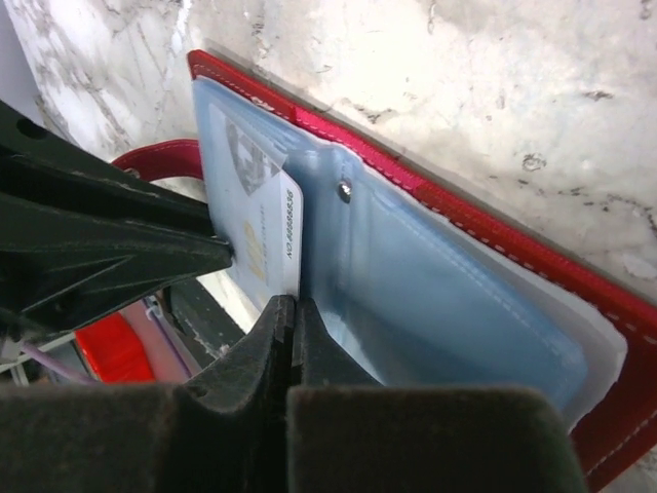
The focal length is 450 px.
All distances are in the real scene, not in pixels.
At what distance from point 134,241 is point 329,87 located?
0.091 m

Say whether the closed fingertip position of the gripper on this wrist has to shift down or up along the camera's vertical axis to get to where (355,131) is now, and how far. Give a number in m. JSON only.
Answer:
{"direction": "up", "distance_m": 0.048}

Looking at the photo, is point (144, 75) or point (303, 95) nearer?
point (303, 95)

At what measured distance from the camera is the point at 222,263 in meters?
0.178

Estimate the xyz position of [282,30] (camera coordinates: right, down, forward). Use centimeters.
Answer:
(-1.2, -5.7, 11.6)

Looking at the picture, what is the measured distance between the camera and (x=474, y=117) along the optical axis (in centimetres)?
8.3

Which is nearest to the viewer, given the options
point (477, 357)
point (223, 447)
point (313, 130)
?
point (223, 447)

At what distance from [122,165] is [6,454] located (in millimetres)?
185

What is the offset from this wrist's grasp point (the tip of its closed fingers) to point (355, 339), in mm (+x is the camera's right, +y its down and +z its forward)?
(19, 8, -14)

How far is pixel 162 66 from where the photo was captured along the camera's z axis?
19.0 cm

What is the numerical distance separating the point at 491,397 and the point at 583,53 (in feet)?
0.186

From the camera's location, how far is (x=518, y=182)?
0.268ft

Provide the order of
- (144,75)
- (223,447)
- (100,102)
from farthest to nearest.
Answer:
1. (100,102)
2. (144,75)
3. (223,447)

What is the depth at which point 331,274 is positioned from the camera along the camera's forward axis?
133mm

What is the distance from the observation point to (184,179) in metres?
0.223

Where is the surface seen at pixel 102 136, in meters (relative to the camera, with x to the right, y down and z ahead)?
(-0.178, -0.087, 0.342)

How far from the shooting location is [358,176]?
0.353ft

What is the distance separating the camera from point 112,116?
0.963 feet

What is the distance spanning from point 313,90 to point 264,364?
0.071 meters

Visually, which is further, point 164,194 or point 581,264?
point 164,194

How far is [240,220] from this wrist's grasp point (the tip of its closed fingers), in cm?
3.6

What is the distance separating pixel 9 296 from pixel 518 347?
167 mm

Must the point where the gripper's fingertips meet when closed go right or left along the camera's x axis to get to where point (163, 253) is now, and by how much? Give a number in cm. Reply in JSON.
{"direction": "left", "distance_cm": 5.2}

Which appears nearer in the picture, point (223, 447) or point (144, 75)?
point (223, 447)

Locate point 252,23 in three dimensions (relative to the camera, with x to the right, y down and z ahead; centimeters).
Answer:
(-2.2, -6.4, 12.6)

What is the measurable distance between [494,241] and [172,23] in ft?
0.477

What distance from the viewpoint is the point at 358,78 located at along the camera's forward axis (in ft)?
0.336
